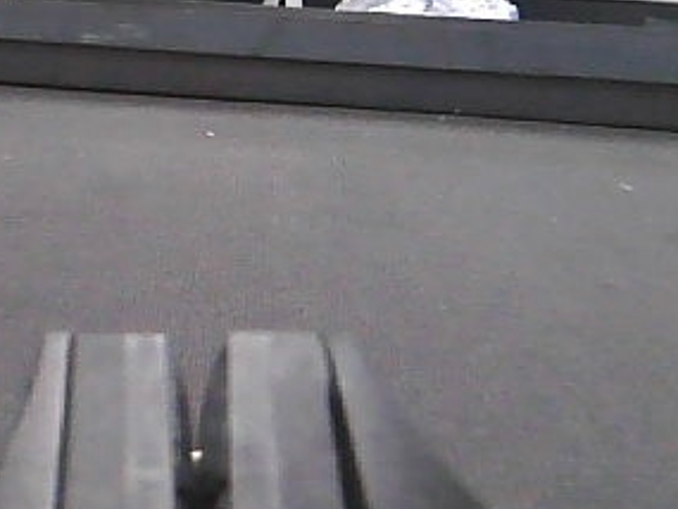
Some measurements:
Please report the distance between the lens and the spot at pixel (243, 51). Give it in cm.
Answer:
98.0
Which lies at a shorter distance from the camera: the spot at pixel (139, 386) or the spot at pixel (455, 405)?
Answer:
spot at pixel (139, 386)
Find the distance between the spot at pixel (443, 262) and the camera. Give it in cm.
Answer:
68.3
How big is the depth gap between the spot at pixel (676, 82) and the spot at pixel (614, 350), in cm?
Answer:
40.1
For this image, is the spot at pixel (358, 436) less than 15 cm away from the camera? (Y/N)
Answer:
Y
